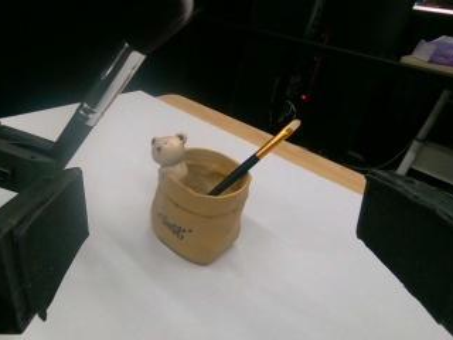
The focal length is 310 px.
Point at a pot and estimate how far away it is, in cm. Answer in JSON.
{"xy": [200, 218], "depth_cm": 24.2}
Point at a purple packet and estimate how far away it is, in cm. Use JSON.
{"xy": [443, 48], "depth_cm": 95.1}
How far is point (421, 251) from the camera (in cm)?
7.1
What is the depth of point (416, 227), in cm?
7.2
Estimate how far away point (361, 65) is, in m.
0.963
